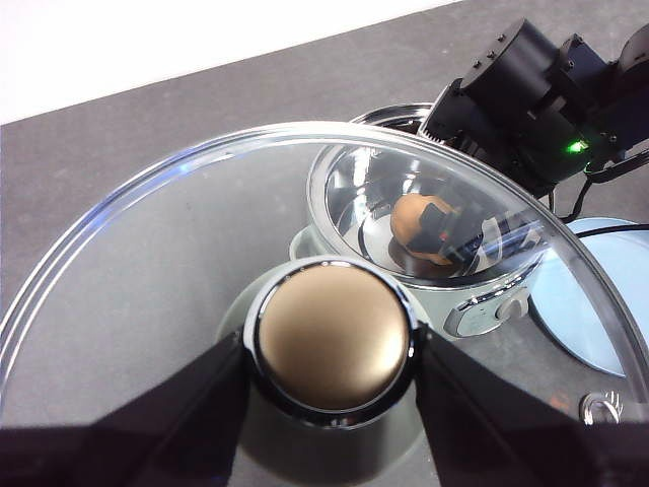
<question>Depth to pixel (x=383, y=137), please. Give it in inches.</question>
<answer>About 8.3 in from the camera.</answer>
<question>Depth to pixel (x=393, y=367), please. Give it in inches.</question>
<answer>About 4.3 in from the camera.</answer>
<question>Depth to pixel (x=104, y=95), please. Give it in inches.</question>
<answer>About 30.4 in from the camera.</answer>
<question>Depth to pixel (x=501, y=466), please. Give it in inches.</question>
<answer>About 3.0 in from the camera.</answer>
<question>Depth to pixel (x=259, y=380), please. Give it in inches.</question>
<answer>About 4.3 in from the camera.</answer>
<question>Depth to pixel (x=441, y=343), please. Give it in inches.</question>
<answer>About 4.5 in from the camera.</answer>
